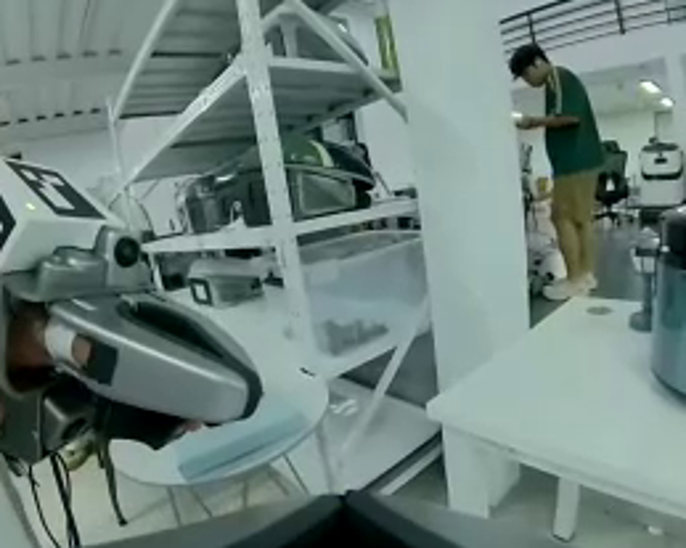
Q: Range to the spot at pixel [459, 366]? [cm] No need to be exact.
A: 121
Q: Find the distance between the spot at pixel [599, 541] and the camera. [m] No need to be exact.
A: 0.94
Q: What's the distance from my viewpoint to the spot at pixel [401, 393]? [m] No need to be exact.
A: 1.76
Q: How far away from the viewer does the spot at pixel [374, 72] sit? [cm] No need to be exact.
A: 117
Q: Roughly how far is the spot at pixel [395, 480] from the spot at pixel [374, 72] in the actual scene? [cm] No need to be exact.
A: 134
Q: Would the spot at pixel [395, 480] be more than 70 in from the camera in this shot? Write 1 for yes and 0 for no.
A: 0
